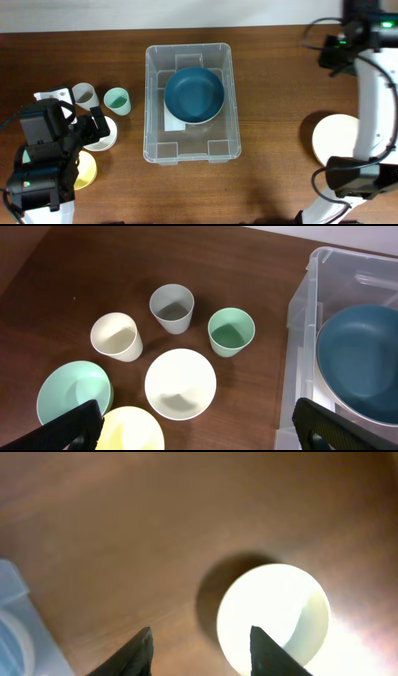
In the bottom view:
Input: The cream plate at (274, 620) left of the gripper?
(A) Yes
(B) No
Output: (B) No
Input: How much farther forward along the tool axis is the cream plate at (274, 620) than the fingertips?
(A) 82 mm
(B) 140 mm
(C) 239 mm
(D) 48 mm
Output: (C) 239 mm
